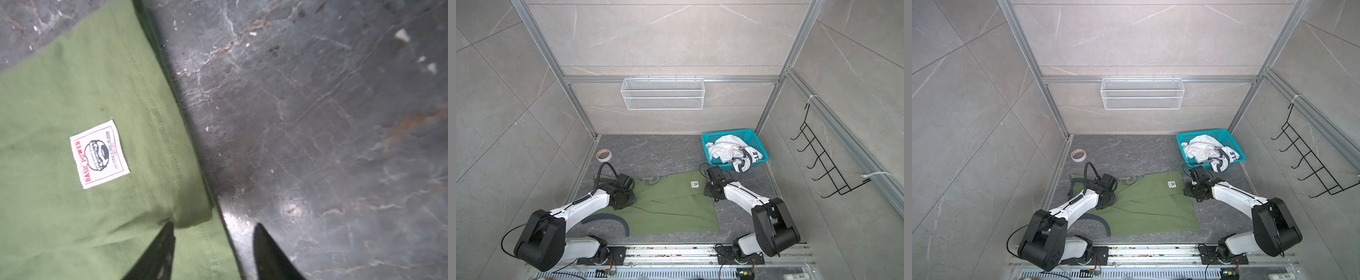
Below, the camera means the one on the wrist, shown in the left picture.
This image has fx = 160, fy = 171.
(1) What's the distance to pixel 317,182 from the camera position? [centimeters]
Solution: Roughly 10.7 centimeters.
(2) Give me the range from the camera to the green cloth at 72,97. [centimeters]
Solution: Looks like 11.5 centimeters.
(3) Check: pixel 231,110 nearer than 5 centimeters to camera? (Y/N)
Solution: N.
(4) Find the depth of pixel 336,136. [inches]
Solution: Looks like 4.0 inches.
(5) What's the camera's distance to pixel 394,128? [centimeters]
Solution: Roughly 9.7 centimeters.
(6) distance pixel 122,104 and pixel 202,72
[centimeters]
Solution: Roughly 6.0 centimeters in a straight line.
